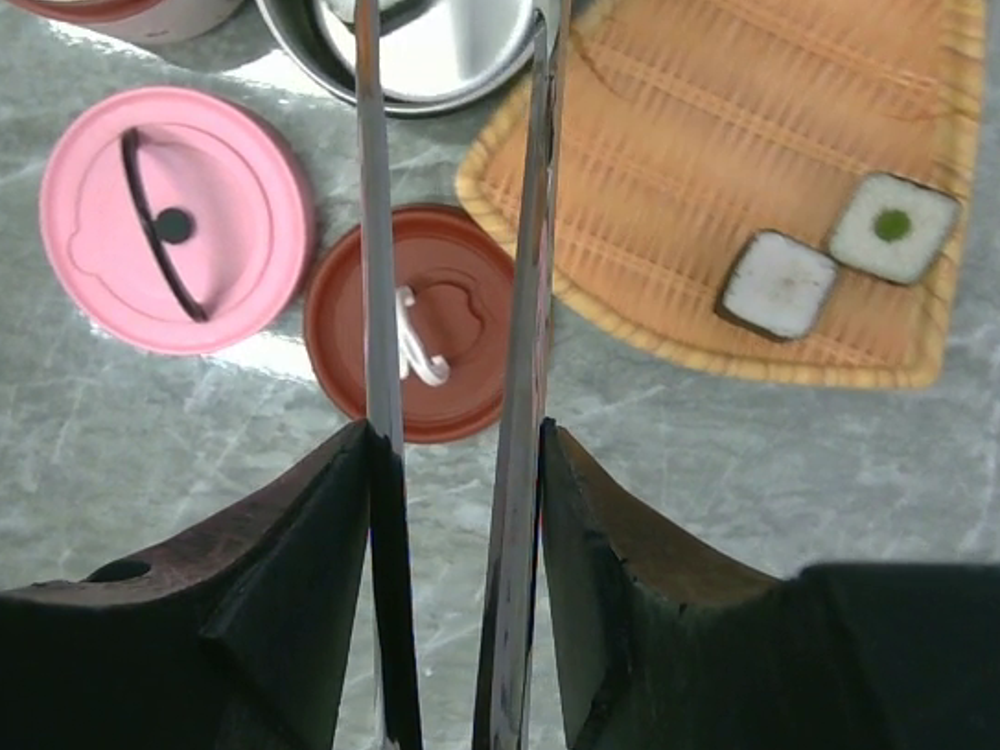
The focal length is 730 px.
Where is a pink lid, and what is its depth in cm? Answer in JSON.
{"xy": [214, 164], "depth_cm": 32.3}
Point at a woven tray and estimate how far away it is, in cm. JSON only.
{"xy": [779, 58], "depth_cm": 31.6}
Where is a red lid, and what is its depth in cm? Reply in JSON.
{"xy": [455, 269], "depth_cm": 33.7}
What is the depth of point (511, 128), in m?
0.301
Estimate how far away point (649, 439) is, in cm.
37.3
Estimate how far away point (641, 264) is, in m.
0.339
